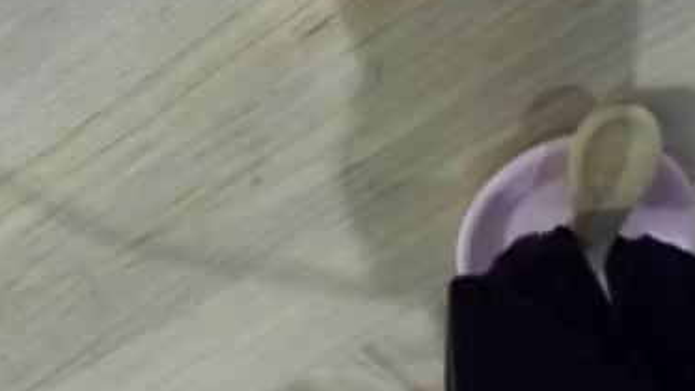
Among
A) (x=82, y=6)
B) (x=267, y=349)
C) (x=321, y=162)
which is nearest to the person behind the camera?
(x=82, y=6)

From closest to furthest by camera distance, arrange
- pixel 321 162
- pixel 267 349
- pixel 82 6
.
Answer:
pixel 82 6
pixel 321 162
pixel 267 349

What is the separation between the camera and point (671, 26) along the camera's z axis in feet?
0.61

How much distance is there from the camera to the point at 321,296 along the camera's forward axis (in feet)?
0.75

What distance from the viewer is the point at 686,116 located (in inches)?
7.78

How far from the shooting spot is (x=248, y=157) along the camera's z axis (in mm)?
205

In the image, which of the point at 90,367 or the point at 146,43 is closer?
the point at 146,43

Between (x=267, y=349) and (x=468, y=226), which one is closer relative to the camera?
(x=468, y=226)

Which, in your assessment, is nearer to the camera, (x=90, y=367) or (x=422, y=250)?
(x=422, y=250)

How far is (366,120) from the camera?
19.9cm

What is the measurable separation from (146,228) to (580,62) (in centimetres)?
13.9

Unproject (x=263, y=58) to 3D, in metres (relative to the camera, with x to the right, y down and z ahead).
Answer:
(-0.022, -0.038, 0.191)

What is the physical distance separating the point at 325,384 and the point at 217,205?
7.9cm

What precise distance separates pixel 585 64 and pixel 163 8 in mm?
117

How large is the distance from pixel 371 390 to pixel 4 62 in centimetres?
15.4

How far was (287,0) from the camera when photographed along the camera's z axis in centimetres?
18.4

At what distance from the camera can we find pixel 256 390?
0.807 feet

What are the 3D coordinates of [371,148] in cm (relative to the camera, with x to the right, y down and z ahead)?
(0.7, -1.4, 20.3)

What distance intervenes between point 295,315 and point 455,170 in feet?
0.24

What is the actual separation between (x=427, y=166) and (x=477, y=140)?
0.057 feet

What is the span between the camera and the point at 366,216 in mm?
214

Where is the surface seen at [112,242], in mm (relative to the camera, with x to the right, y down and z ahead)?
(-70, 14, 218)

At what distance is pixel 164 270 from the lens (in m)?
0.22
